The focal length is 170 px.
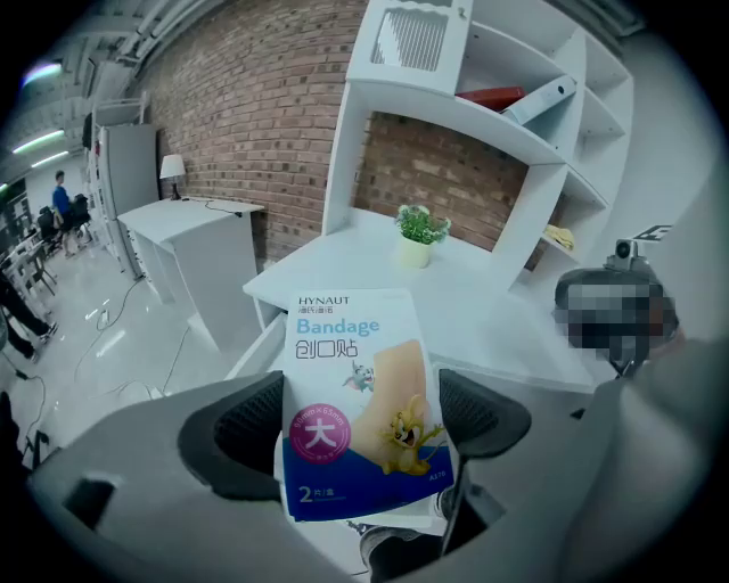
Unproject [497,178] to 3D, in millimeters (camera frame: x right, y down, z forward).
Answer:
(585, -490, 570)

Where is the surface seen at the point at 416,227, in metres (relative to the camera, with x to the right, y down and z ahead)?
(0.157, -0.188, 0.493)

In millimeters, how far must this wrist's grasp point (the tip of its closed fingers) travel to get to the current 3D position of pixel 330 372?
41

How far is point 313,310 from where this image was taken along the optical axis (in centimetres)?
9.7

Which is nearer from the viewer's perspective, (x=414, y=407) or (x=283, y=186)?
(x=414, y=407)

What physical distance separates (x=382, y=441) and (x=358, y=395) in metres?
0.02

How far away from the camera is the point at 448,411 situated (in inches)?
2.76

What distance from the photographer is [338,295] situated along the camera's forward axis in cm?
10.2

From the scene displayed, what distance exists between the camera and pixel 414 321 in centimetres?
10.2

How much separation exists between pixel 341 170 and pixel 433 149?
1.388 feet

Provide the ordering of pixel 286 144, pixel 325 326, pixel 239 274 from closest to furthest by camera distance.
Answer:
pixel 325 326
pixel 286 144
pixel 239 274

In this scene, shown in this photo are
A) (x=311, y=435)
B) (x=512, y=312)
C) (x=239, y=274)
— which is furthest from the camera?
(x=239, y=274)

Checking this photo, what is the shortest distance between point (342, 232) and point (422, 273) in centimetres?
34.7

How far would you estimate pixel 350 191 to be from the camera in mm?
685

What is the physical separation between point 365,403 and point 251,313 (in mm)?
1274

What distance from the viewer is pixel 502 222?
0.66 meters

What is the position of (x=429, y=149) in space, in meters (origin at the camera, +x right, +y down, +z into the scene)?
(0.279, -0.595, 0.591)

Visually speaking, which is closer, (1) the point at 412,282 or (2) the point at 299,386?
(2) the point at 299,386

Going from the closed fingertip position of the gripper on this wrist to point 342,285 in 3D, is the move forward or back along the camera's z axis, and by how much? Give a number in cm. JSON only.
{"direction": "forward", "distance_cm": 27.3}

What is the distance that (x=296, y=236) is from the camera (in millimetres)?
976

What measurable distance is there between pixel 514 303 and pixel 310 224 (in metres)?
1.02

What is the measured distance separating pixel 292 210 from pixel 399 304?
1008mm

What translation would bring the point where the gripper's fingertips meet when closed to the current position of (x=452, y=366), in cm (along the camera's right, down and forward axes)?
(15.7, 9.1, 17.6)

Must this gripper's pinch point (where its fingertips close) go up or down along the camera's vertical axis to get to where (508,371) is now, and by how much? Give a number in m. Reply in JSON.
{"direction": "down", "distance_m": 0.113}

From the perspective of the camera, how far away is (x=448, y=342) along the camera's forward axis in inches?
12.03

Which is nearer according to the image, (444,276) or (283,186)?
(444,276)

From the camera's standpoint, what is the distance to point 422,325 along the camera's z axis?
1.081 feet
